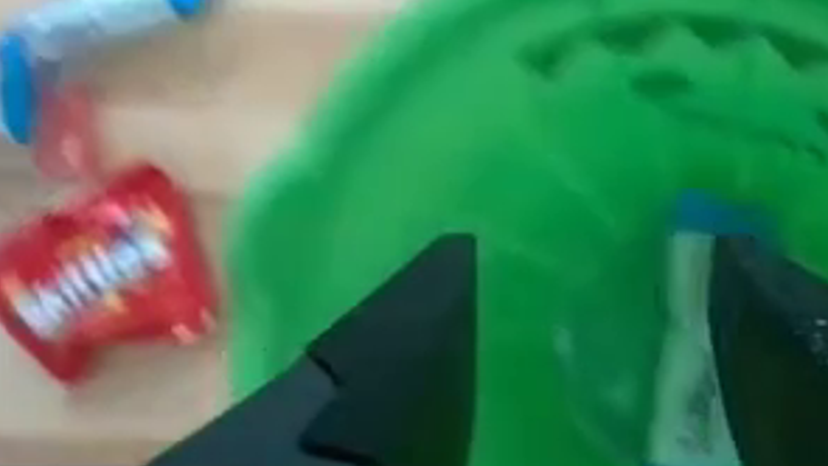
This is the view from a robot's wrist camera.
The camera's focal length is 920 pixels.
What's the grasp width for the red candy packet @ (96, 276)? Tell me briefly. Maybe 7.5 centimetres.
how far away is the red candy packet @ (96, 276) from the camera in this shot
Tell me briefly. 32.9 centimetres from the camera.
